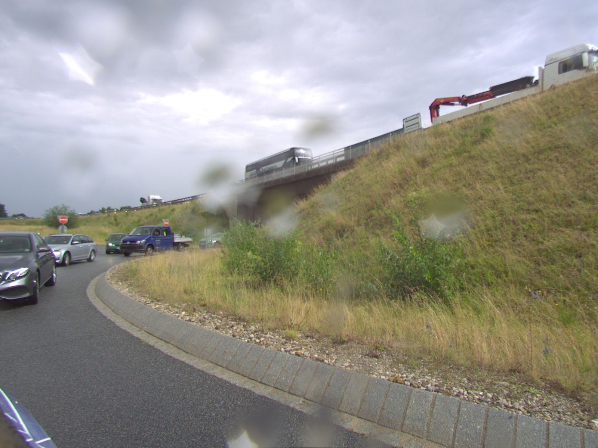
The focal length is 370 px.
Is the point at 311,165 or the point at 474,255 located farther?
the point at 311,165

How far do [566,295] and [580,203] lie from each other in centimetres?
286

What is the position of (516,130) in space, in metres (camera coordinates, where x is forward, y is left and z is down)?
(12.21, -7.25, -3.03)

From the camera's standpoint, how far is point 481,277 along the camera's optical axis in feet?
22.5

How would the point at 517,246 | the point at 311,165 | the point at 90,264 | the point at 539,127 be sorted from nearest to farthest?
the point at 517,246 → the point at 539,127 → the point at 90,264 → the point at 311,165

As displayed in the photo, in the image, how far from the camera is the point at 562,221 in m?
7.24

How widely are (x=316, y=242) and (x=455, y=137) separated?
7411 mm

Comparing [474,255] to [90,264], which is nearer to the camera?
[474,255]

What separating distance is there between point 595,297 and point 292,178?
30732 mm

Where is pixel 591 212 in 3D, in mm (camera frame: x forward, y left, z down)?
(6962, -5585, -209)

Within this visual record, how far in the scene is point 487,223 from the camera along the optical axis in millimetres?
8349

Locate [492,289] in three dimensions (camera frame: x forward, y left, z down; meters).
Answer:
(6.36, -3.34, 1.09)

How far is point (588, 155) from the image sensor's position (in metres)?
8.86

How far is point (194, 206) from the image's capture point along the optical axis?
53575 mm

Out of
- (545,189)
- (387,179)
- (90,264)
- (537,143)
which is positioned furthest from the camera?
(90,264)

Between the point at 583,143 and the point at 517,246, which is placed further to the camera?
the point at 583,143

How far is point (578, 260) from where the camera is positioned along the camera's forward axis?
19.8ft

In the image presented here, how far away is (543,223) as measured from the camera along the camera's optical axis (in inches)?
294

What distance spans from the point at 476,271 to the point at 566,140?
5630mm

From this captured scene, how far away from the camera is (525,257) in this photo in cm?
679

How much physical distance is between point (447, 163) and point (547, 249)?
6.81 meters

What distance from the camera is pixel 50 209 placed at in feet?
266

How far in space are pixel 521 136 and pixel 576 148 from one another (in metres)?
2.05
